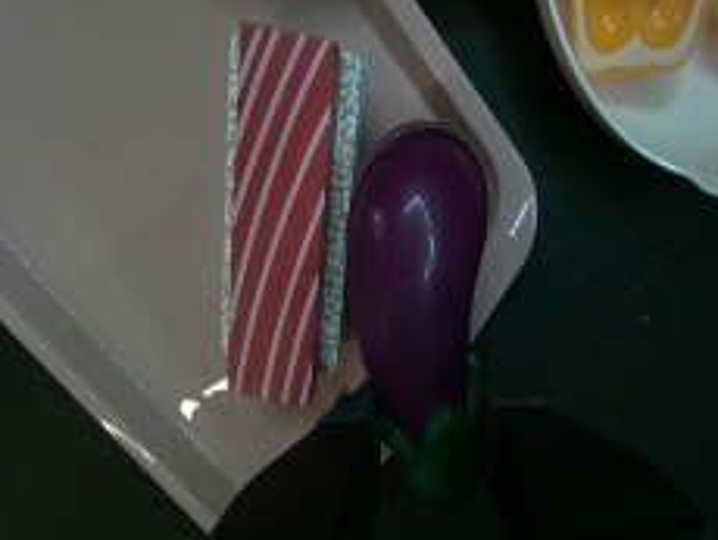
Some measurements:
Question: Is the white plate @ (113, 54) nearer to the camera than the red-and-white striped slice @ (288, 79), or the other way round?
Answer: The red-and-white striped slice.

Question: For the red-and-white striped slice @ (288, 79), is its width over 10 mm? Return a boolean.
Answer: True

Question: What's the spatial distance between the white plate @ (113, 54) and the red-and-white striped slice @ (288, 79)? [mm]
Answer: Approx. 82 mm.

